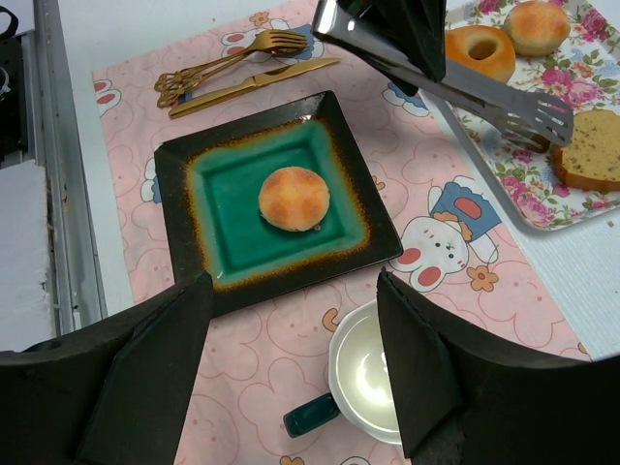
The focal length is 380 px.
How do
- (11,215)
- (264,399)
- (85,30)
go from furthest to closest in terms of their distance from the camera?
(85,30), (11,215), (264,399)

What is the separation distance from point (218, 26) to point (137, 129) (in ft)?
0.60

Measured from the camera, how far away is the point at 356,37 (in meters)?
0.29

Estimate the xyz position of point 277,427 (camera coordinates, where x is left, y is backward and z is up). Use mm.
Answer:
(27, -314, -158)

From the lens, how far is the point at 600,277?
13.19 inches

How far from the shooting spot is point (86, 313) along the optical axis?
377 millimetres

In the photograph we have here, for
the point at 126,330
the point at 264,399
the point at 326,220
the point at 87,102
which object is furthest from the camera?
the point at 87,102

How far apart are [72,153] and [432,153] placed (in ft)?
1.39

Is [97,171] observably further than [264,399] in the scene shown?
Yes

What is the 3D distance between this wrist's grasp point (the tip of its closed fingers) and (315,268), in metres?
0.20

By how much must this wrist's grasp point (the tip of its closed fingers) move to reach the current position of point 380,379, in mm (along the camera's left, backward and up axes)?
(-63, -157, -98)

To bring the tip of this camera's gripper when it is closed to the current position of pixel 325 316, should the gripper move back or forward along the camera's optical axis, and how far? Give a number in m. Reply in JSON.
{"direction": "forward", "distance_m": 0.191}

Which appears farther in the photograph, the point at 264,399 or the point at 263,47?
the point at 263,47

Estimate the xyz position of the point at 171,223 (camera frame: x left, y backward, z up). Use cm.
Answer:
(13.7, -37.6, 1.5)

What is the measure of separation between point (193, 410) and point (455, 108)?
400 millimetres

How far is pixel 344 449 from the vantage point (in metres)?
0.30

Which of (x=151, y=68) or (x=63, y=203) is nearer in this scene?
(x=63, y=203)

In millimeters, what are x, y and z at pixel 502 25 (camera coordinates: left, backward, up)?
(-233, -455, 258)

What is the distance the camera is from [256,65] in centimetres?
47.2

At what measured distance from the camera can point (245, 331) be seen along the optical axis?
13.63 inches

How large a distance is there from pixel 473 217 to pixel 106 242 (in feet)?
1.24

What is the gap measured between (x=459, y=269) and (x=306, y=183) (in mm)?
161

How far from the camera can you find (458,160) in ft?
1.29

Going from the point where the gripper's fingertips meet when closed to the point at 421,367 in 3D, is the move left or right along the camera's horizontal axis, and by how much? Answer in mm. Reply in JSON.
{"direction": "right", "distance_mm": 34}

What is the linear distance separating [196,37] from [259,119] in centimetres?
19.3

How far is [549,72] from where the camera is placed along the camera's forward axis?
42.1cm

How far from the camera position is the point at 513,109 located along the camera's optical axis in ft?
1.11
